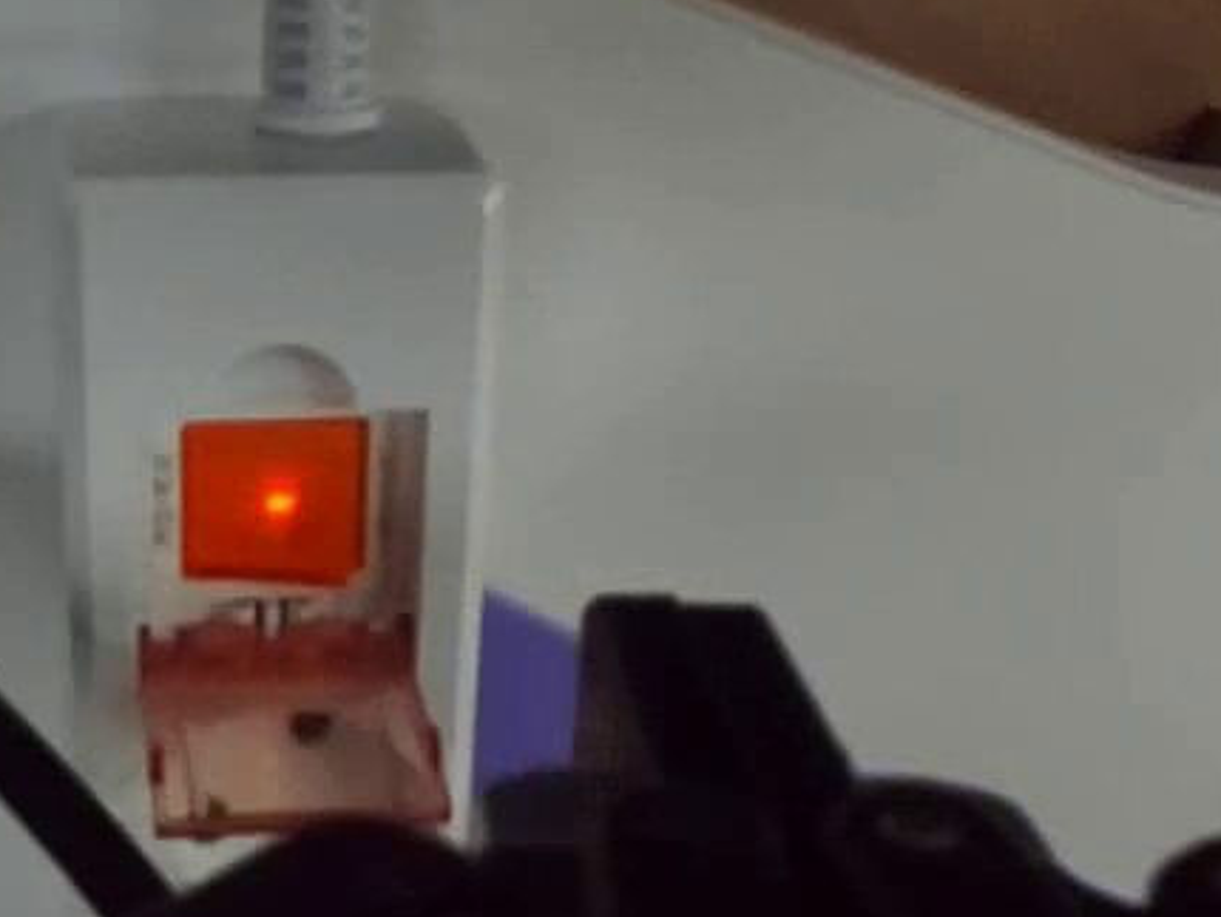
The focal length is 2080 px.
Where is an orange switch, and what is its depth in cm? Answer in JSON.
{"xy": [268, 475], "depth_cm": 23.6}
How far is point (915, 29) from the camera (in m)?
1.087
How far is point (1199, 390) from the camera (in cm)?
30.0
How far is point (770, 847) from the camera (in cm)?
12.7
